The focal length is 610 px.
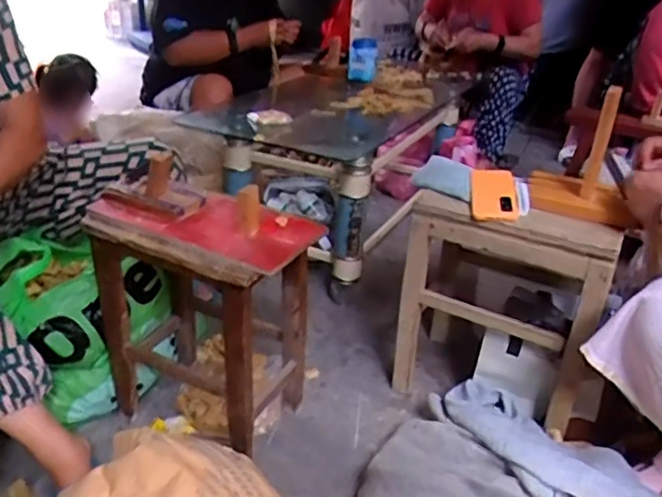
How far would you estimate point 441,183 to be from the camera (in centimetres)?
112.7

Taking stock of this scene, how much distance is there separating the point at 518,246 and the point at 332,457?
519 mm

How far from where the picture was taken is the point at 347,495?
1087 millimetres

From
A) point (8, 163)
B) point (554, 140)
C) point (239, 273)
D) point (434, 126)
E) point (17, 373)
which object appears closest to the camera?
point (239, 273)

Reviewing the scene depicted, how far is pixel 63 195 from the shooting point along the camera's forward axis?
1.298 m

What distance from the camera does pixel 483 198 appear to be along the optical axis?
108.8cm

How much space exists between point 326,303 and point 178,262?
65.4 cm

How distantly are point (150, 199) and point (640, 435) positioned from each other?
99.7 cm

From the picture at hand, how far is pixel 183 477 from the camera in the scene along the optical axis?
71.0cm

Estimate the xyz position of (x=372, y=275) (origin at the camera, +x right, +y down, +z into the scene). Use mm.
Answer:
(119, 78, 1754)

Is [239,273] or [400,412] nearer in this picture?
[239,273]

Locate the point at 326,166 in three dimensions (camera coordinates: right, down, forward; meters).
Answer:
(-0.010, -0.199, 1.484)

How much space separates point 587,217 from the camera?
40.99 inches

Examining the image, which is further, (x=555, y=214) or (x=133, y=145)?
(x=133, y=145)

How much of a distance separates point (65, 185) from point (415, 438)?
2.890ft

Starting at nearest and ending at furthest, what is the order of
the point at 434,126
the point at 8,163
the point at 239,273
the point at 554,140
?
the point at 239,273 < the point at 8,163 < the point at 434,126 < the point at 554,140

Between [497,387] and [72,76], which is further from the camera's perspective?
[72,76]

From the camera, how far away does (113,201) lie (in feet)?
3.478

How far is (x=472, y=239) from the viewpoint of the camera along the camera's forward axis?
109.4 centimetres

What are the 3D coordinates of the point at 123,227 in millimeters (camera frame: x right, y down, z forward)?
(-343, -35, 1014)

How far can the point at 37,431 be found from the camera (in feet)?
3.323

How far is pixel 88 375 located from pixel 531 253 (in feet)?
2.760

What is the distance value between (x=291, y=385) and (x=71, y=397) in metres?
0.413
